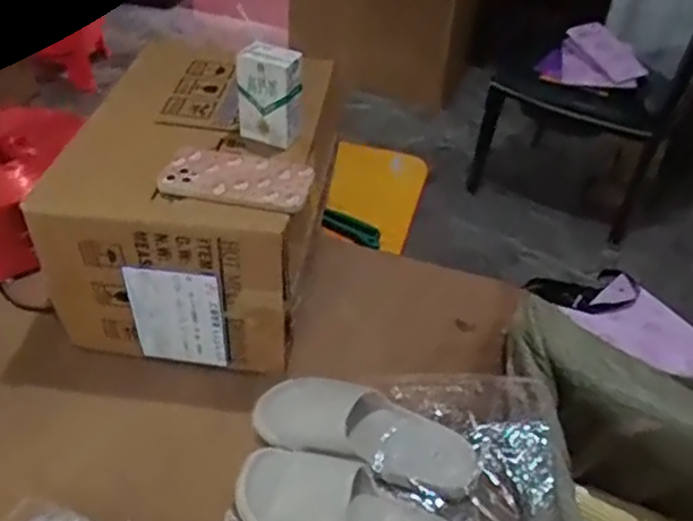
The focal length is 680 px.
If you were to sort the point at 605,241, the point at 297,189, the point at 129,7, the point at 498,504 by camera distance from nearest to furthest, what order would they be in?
the point at 498,504
the point at 297,189
the point at 605,241
the point at 129,7

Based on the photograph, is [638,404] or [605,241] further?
[605,241]

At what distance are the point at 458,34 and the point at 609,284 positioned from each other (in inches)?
64.43

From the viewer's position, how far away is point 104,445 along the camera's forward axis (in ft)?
2.438

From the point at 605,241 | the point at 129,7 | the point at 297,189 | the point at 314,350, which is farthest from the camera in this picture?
the point at 129,7

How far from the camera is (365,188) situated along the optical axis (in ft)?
4.093

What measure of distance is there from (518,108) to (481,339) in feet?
4.916

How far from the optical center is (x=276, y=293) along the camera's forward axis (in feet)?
2.429

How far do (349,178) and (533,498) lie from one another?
0.748 metres

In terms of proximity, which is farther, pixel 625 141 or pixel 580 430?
pixel 625 141

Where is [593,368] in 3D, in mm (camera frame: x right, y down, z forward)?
(282, 123, 777)

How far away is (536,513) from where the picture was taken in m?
0.637

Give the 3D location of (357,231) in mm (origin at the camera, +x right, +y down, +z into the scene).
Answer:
(16, -43, 1024)

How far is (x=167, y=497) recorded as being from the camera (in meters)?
0.737

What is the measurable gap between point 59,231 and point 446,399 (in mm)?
462

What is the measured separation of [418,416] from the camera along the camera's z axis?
2.568 ft

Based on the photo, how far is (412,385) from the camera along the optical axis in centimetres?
80.3

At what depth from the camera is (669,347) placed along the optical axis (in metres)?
1.024

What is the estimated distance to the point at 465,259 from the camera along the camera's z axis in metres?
2.066

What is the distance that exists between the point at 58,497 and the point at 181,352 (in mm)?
203

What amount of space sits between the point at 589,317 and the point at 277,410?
53.4 cm

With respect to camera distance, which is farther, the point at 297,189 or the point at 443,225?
the point at 443,225

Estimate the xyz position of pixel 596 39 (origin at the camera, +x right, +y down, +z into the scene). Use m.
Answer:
(0.613, -0.543, 1.676)
